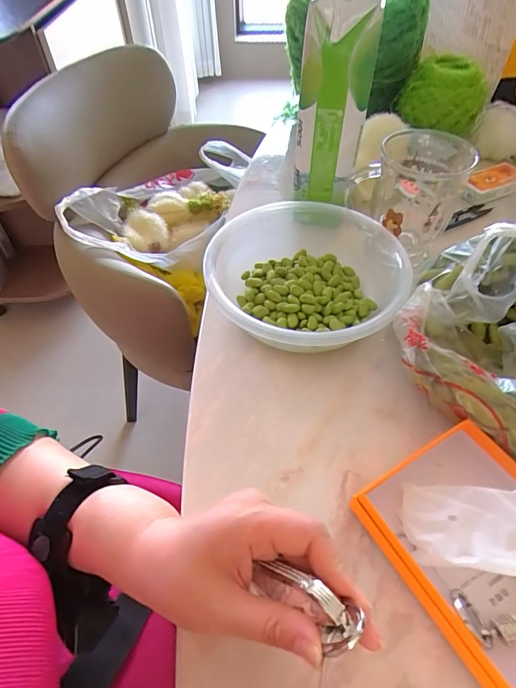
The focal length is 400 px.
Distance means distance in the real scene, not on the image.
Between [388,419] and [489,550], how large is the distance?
0.12 metres

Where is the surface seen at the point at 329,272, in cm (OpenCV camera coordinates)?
(7.6, -7.6, 42.9)

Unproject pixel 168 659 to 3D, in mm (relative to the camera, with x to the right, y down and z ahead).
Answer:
(-73, 260, 333)

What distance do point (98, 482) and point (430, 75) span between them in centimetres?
63.7

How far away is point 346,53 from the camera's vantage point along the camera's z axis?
0.37m

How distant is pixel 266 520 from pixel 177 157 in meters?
0.82

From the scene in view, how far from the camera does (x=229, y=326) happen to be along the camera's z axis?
1.376 feet

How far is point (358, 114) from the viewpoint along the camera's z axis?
407 mm

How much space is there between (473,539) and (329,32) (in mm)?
416

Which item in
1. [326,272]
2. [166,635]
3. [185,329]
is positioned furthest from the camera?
[185,329]

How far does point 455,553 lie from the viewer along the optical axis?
0.841 ft

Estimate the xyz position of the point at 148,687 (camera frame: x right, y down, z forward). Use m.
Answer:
(-0.084, 0.264, 0.310)

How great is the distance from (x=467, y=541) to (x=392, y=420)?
0.355 ft

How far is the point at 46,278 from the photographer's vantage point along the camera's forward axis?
1.29m

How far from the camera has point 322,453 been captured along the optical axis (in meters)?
0.33

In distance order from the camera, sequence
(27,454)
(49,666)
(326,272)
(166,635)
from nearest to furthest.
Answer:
(49,666) < (27,454) < (166,635) < (326,272)

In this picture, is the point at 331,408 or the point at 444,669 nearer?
the point at 444,669

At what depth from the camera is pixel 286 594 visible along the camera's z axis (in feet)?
0.69

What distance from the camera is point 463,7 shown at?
2.180ft

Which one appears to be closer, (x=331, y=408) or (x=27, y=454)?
(x=27, y=454)

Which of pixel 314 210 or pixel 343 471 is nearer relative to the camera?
pixel 343 471

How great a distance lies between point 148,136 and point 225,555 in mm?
842

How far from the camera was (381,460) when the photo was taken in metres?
0.33
